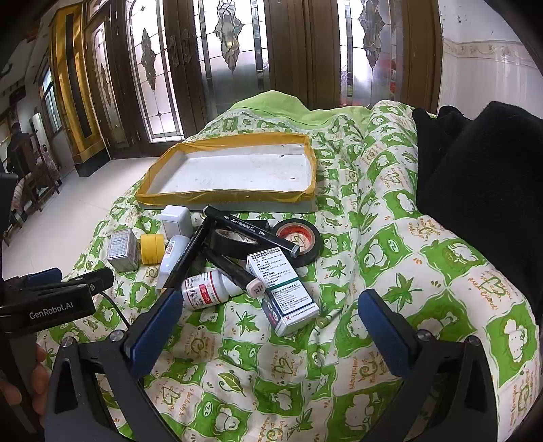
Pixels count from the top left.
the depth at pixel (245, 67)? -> 1011 mm
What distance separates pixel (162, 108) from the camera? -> 1406 mm
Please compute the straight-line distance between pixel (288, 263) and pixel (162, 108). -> 1874 mm
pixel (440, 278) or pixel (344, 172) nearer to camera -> Pixel (440, 278)
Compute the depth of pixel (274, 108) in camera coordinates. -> 522 mm
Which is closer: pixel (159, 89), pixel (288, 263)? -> Pixel (288, 263)
